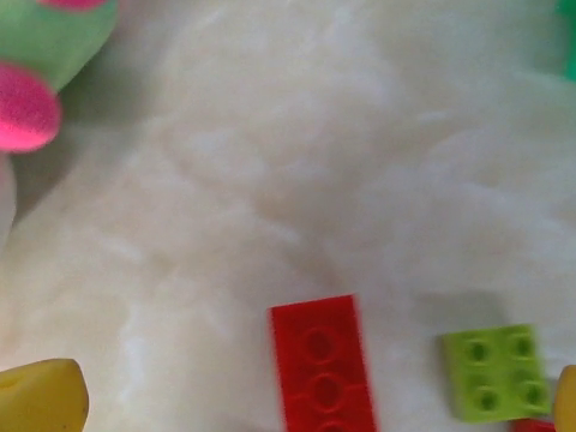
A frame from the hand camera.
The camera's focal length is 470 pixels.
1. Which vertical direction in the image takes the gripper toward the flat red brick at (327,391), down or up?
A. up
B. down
B
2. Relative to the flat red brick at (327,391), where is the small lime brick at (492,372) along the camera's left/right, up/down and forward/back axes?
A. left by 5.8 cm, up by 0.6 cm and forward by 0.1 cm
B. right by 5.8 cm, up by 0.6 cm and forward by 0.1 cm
B
